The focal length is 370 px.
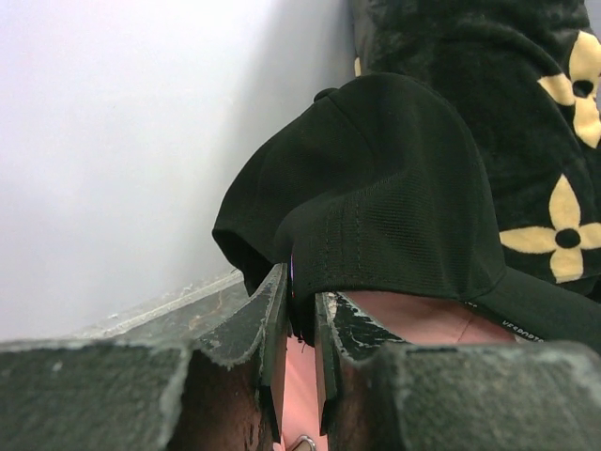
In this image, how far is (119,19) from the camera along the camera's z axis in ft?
1.467

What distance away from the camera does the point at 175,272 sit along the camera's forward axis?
1.930ft

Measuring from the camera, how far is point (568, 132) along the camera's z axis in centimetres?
48.8

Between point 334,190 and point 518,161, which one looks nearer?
point 334,190

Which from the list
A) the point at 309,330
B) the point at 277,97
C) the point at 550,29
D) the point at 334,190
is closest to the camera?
the point at 309,330

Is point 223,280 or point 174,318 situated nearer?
point 174,318

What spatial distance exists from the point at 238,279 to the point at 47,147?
35.4cm

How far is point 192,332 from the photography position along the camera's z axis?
0.541 meters

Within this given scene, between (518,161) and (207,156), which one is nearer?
(518,161)

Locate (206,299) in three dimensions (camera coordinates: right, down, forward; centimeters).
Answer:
(-16.9, 12.6, 61.8)

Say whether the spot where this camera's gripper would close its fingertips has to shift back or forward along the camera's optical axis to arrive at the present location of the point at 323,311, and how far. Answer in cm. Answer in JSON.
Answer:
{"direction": "back", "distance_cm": 5.4}

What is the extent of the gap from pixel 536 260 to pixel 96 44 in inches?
24.99

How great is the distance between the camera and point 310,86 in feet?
2.215

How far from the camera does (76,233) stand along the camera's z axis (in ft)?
1.575

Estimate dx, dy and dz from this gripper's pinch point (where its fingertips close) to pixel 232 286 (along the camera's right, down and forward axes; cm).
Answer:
(-12.9, 9.0, 50.4)

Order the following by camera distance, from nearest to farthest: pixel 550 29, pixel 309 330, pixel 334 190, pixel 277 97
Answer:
pixel 309 330, pixel 334 190, pixel 550 29, pixel 277 97

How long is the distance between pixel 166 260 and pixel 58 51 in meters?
0.307

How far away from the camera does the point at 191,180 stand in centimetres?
56.5

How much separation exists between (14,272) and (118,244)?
121 mm

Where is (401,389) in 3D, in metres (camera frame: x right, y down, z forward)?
(0.008, 0.014, 0.031)

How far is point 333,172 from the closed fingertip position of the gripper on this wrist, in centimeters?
5.8

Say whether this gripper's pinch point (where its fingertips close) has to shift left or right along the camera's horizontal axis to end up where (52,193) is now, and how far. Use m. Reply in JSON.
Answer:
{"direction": "left", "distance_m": 0.314}

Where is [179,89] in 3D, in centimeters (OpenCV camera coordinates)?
(-17.9, -19.2, 51.7)

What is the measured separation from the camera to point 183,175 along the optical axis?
0.554m

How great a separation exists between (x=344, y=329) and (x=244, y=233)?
127mm

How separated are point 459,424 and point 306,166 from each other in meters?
0.168

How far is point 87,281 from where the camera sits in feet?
1.655
